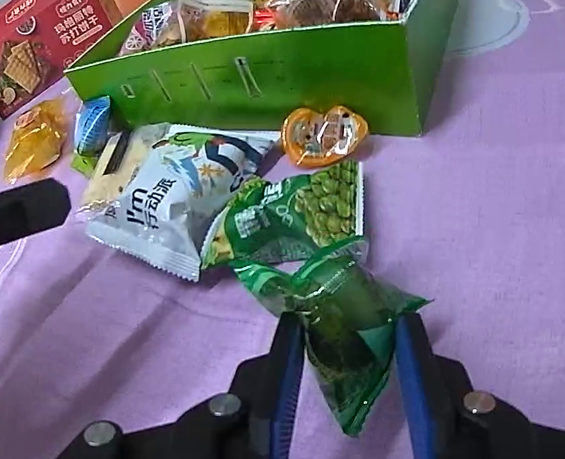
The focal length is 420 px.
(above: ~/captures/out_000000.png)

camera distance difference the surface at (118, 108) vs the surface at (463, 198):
124 millimeters
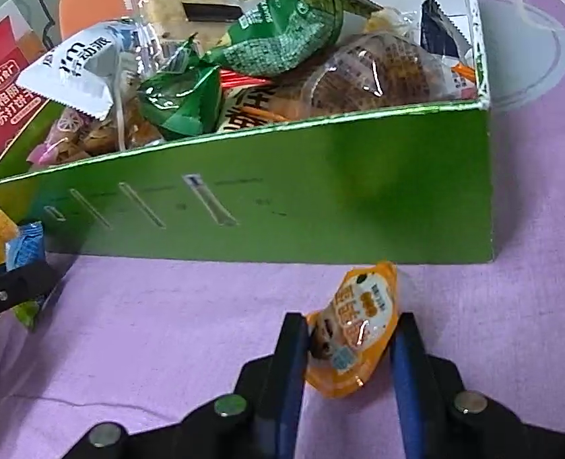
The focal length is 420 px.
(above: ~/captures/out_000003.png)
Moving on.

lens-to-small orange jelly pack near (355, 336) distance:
107 millimeters
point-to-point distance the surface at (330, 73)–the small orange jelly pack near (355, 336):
91 millimeters
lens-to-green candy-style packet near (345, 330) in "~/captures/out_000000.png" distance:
118 millimeters
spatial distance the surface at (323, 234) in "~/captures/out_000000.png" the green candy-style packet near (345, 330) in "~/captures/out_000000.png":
57 millimeters
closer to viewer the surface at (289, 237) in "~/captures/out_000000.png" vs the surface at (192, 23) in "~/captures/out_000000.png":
the surface at (289, 237) in "~/captures/out_000000.png"
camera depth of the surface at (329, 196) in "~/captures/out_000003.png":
123 millimeters
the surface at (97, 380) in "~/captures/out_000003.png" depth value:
168 millimeters
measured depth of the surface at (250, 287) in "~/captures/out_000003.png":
166 millimeters
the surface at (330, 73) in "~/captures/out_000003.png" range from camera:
140 millimeters
